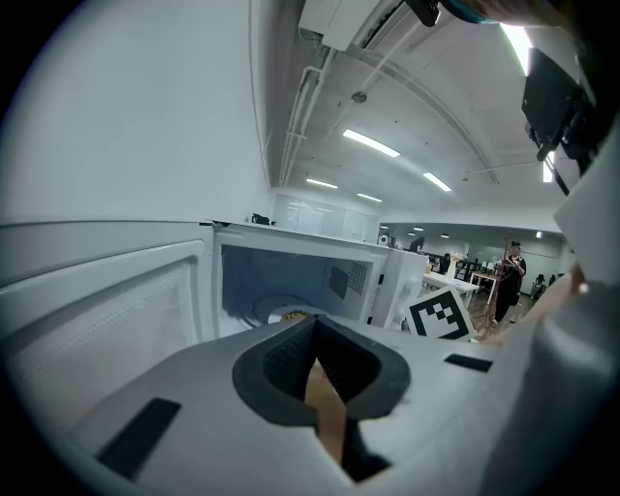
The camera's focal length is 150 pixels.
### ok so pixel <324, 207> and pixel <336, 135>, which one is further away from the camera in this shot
Pixel <324, 207>

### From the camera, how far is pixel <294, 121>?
189 cm

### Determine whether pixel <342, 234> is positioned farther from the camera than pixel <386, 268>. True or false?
True

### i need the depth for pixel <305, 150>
409 cm

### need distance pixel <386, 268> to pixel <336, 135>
404 cm

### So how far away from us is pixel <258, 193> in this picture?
261 cm

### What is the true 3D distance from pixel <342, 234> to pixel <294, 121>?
427 cm

